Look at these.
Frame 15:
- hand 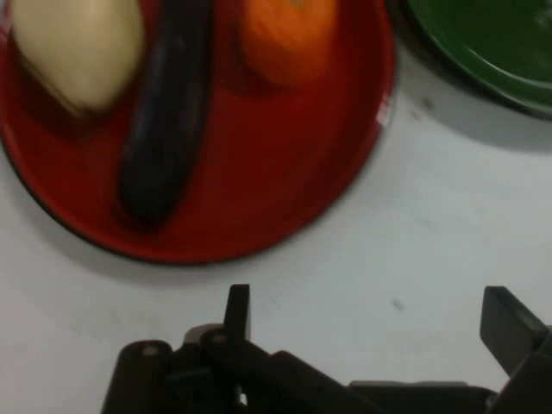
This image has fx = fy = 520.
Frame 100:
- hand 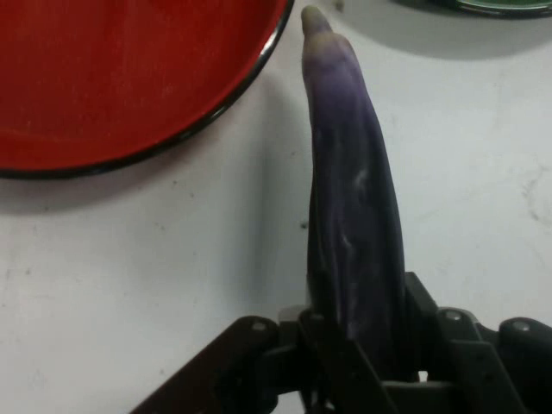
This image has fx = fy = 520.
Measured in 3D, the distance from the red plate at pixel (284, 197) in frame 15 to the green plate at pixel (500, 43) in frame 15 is 16.5 centimetres.
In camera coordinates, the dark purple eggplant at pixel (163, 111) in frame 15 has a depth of 29.9 centimetres.
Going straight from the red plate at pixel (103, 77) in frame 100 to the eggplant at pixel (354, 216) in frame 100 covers 17.7 centimetres.
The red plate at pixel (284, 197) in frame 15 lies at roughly 31.9 centimetres from the camera.
